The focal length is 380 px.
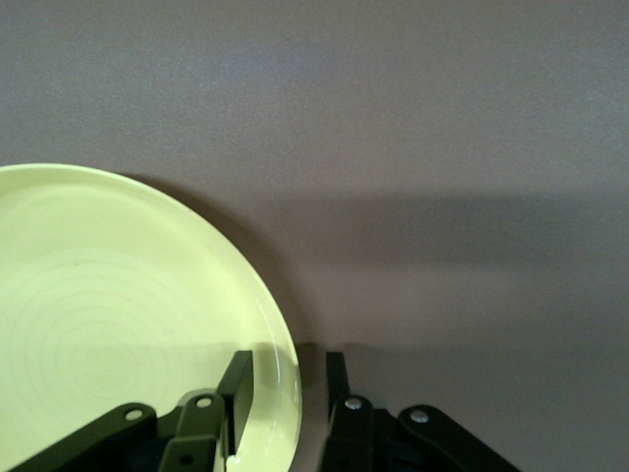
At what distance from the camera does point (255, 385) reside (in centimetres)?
16.4

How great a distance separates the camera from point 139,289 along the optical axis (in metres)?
0.160

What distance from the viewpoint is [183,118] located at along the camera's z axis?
0.494 ft

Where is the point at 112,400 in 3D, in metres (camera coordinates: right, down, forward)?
(-0.092, 0.073, 0.169)

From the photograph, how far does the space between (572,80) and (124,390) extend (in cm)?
22.6

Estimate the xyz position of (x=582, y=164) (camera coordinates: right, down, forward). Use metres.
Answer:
(0.105, -0.029, 0.149)

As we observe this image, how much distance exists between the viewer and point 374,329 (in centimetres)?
16.3

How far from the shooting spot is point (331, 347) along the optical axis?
16.5cm

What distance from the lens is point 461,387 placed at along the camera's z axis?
0.166 m

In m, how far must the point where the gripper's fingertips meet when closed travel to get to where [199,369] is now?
0.041

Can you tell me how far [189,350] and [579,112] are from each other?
0.185m

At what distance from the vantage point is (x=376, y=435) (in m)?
0.107

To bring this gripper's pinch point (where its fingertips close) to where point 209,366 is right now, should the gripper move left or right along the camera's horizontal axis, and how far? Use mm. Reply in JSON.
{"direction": "left", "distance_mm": 36}

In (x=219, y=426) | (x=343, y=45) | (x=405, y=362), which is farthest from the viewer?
(x=405, y=362)

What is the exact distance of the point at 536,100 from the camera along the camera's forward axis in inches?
5.72

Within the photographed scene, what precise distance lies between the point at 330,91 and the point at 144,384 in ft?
0.486

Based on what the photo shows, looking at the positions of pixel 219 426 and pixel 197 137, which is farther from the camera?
pixel 197 137

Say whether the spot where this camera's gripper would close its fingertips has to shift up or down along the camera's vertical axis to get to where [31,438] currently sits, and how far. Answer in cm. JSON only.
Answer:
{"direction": "down", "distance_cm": 3.2}

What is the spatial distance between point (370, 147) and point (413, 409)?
3.74 inches

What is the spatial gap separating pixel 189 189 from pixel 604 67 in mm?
168

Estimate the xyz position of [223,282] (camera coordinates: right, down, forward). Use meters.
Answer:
(-0.039, 0.019, 0.157)

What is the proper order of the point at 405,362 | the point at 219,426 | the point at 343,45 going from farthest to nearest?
the point at 405,362 > the point at 343,45 > the point at 219,426

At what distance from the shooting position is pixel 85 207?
5.99 inches

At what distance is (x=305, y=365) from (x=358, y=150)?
9.4 cm

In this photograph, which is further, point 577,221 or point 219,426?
point 577,221

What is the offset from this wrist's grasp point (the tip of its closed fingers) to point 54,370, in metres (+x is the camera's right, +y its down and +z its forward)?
(-0.106, -0.001, 0.004)
